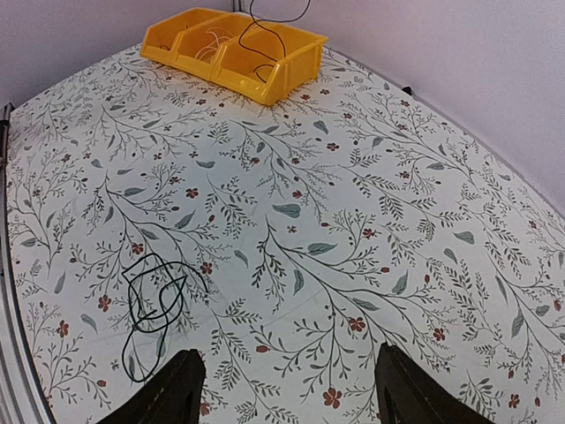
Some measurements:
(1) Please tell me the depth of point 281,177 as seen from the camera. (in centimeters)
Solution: 38 cm
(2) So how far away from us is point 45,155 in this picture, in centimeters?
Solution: 41 cm
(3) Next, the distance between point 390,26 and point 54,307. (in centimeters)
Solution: 70 cm
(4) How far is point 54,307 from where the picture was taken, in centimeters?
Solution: 27 cm
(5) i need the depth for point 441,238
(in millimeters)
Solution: 328 mm
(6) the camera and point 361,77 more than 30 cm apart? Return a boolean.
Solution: true
